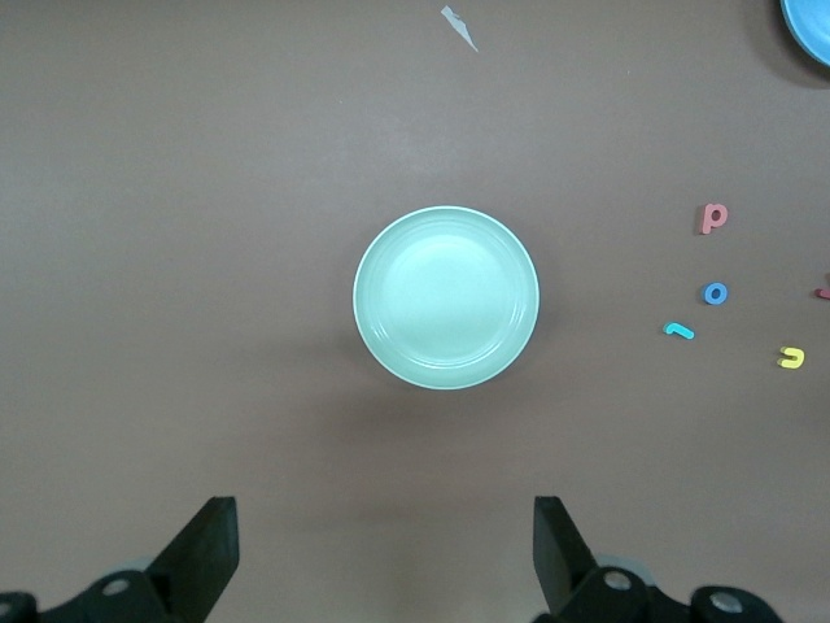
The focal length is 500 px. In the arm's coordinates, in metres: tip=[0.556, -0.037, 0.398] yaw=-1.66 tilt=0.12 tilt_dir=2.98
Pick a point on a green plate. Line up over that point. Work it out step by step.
Green plate: at (445, 282)
Going straight down, the gripper lands at: (412, 299)
Error right in the picture ≈ 0.037 m
Error up in the picture ≈ 0.017 m
Picture right, in the arm's axes = (cos(yaw), sin(yaw)) = (cos(-1.66), sin(-1.66)) = (-0.089, -0.996)
Picture up, in the arm's axes = (-sin(yaw), cos(yaw)) = (0.996, -0.089)
Move = error right × picture right + error up × picture up = 0.037 × (-0.089, -0.996) + 0.017 × (0.996, -0.089) = (0.014, -0.038) m
Target = tip + move = (0.556, -0.037) + (0.014, -0.038) = (0.570, -0.075) m
Distance to move = √(0.014² + (-0.038)²) = 0.040 m
Already lined up (within 0.02 m)? 0.040 ≥ 0.02, so no
